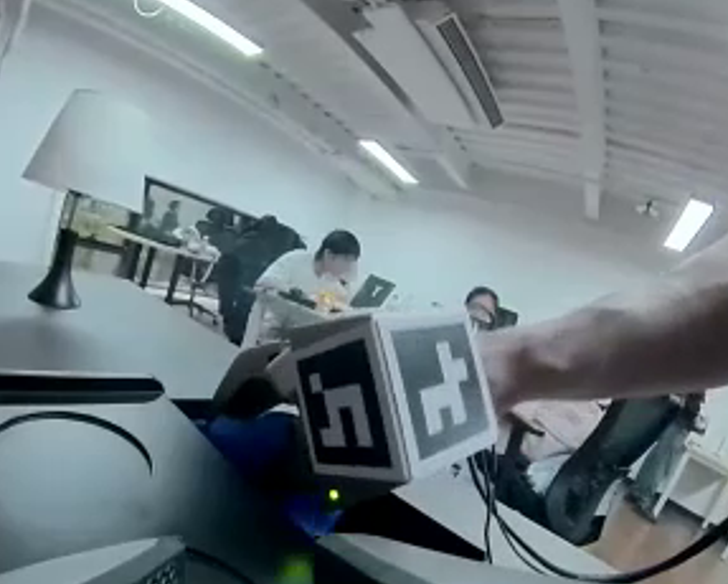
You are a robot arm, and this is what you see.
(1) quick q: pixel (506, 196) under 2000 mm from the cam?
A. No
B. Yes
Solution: A. No
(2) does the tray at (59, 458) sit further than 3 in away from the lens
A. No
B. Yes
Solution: B. Yes
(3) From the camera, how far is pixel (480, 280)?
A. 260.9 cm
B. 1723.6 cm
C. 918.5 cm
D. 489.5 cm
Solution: D. 489.5 cm
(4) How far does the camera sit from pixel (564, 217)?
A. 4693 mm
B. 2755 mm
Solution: A. 4693 mm
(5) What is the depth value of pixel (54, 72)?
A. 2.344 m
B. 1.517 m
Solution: A. 2.344 m
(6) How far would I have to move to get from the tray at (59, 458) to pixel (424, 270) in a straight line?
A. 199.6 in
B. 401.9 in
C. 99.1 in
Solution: A. 199.6 in
